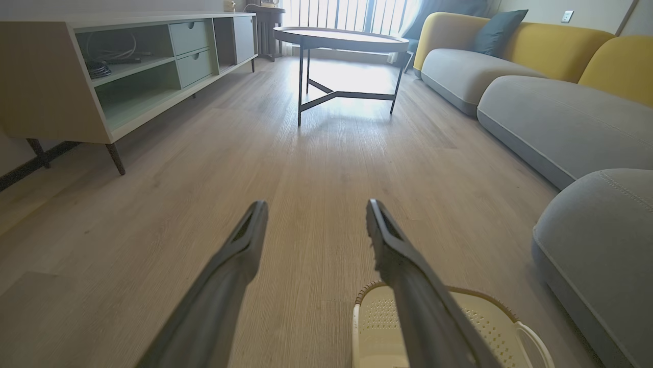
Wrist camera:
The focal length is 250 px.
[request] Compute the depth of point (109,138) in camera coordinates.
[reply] 856 millimeters
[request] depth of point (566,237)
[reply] 551 millimeters
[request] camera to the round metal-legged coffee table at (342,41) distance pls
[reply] 1231 millimeters
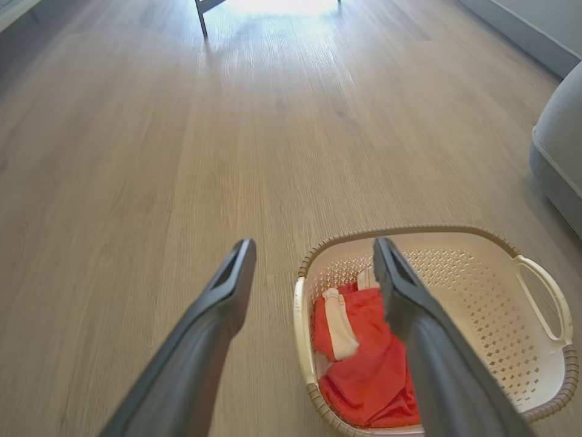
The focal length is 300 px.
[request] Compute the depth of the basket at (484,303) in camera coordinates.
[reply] 412 millimeters
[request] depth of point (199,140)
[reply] 788 millimeters
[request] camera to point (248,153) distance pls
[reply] 743 millimeters
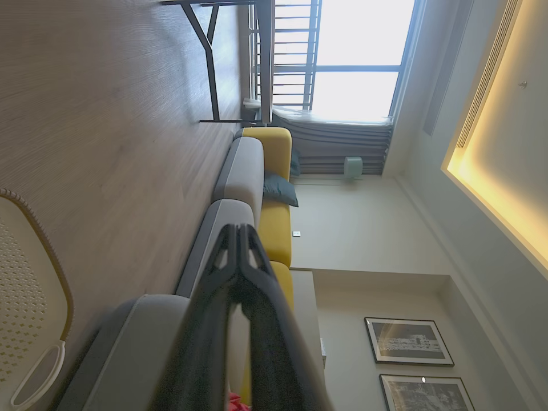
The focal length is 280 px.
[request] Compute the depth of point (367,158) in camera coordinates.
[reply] 3818 millimeters
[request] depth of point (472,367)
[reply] 2185 millimeters
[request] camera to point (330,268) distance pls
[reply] 2585 millimeters
